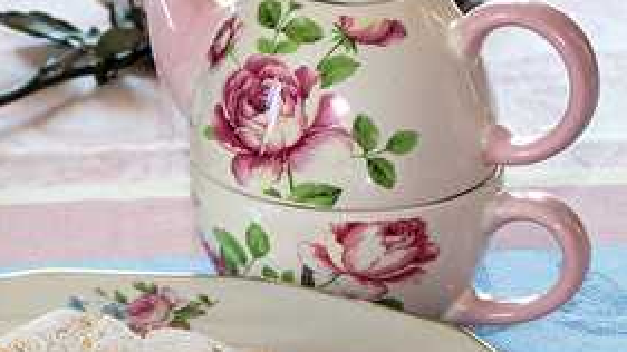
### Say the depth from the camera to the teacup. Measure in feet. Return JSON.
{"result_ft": 3.9}

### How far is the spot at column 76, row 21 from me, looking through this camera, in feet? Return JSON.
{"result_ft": 5.3}

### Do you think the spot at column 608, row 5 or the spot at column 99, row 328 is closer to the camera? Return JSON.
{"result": "spot at column 99, row 328"}

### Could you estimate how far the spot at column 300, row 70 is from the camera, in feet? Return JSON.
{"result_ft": 3.9}

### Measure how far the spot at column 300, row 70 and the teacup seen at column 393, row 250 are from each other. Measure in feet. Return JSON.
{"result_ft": 0.3}

